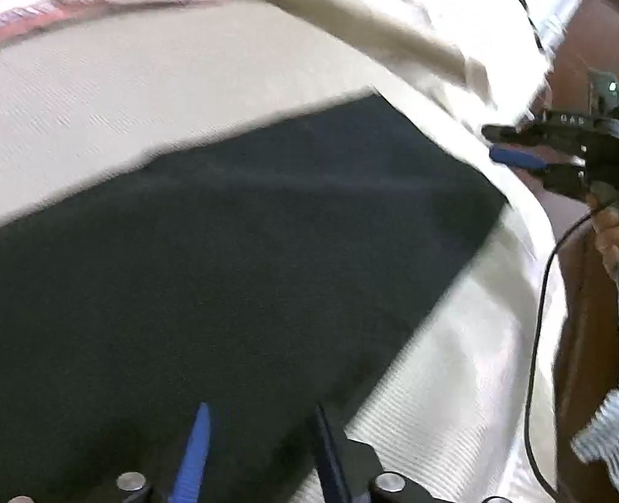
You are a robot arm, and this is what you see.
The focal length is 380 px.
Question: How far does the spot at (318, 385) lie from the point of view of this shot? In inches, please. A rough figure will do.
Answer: Approximately 7 inches

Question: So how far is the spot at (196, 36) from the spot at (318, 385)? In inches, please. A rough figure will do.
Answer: Approximately 16 inches

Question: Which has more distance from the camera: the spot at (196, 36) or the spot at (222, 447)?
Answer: The spot at (196, 36)

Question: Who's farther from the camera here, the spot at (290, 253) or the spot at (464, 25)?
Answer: The spot at (464, 25)

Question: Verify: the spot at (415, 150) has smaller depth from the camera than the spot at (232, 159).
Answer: No

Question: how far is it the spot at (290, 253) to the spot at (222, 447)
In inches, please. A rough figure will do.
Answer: Approximately 4 inches

